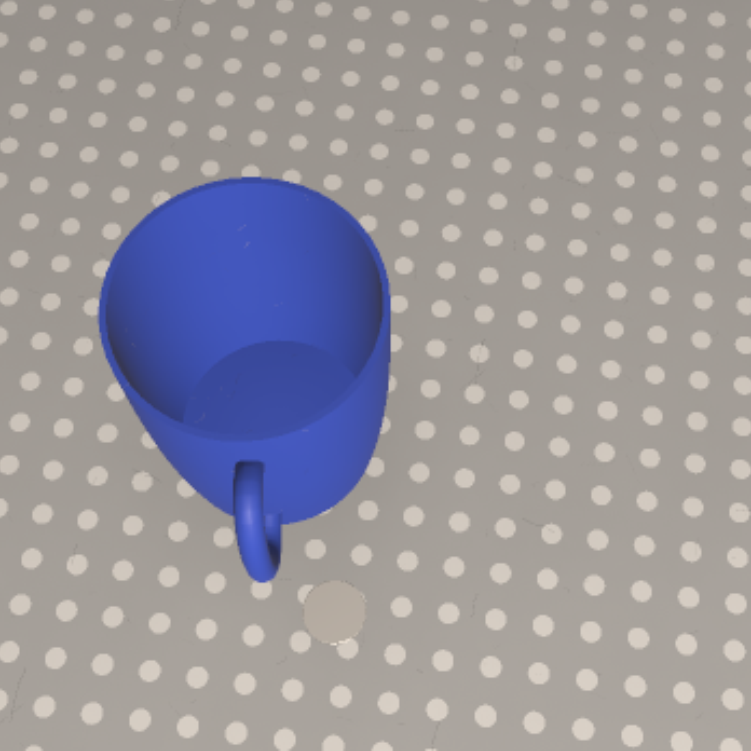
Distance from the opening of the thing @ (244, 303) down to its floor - 12.1 centimeters
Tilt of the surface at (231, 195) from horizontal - 89 deg
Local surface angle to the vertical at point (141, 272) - 0 deg
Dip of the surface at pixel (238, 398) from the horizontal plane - 0 deg
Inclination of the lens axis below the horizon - 68 deg
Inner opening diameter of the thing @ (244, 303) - 9.3 centimeters
